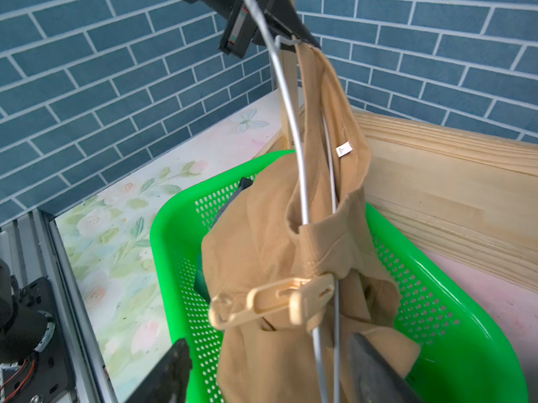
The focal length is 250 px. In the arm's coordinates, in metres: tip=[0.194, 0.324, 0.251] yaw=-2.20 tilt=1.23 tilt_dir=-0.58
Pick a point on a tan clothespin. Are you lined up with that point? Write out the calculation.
Tan clothespin: at (274, 301)
Spot straight below the gripper: (283, 397)
Gap right in the image ≈ 0.002 m
Gap up in the image ≈ 0.024 m
Image right, in the arm's axes = (cos(yaw), sin(yaw)) = (cos(-2.20), sin(-2.20)) = (-0.589, -0.808)
Image up, in the arm's axes = (-sin(yaw), cos(yaw)) = (0.808, -0.589)
Move = gap right × image right + gap up × image up = 0.002 × (-0.589, -0.808) + 0.024 × (0.808, -0.589) = (0.018, -0.016) m
Goal = tip + move = (0.194, 0.324) + (0.018, -0.016) = (0.212, 0.308) m
Length of the move = √(0.018² + (-0.016)²) = 0.024 m
Lined up (within 0.02 m)? 0.024 ≥ 0.02, so no
